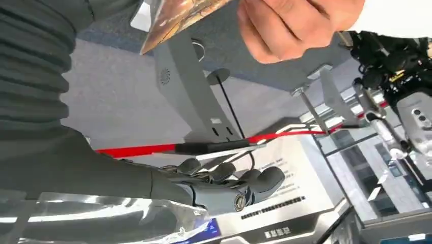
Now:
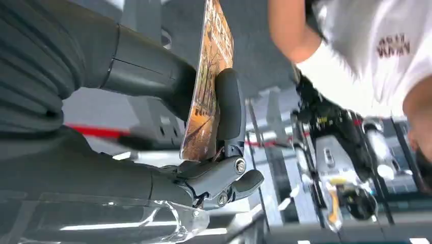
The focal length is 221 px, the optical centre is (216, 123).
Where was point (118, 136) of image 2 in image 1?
[175, 147]
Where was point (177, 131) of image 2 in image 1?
[231, 129]
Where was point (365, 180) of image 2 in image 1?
out of view
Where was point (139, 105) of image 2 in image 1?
[187, 113]
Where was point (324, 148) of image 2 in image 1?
[411, 110]
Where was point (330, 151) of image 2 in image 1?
[422, 111]
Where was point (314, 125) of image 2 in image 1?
[387, 89]
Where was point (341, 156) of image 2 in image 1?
out of view
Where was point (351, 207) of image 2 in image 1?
out of view
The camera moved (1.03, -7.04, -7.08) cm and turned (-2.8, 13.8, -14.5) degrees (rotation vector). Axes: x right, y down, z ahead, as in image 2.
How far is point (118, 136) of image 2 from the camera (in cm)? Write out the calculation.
In image 1: (175, 147)
Lens distortion: small
Without the rotation = (175, 147) rotated by (2.8, -13.8, 14.5) degrees = (113, 119)
Parallax in y = 119 - 136 = -17 px
Pixels from centre = 119 - 123 = -4 px
Depth = (focal length * move down - pixels from centre * move ahead) / parallax = (221 * (-7.04) - (-4) * (-7.08)) / (-17) = (-1555.84 - 28.32) / (-17) = -1584.16 / (-17) = 93.2 cm
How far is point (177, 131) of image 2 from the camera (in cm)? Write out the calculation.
In image 1: (231, 129)
Lens distortion: small
Without the rotation = (231, 129) rotated by (2.8, -13.8, 14.5) degrees = (177, 115)
Parallax in y = 115 - 131 = -16 px
Pixels from centre = 115 - 123 = -8 px
Depth = (focal length * move down - pixels from centre * move ahead) / parallax = (221 * (-7.04) - (-8) * (-7.08)) / (-16) = (-1555.84 - 56.64) / (-16) = -1612.48 / (-16) = 100.8 cm
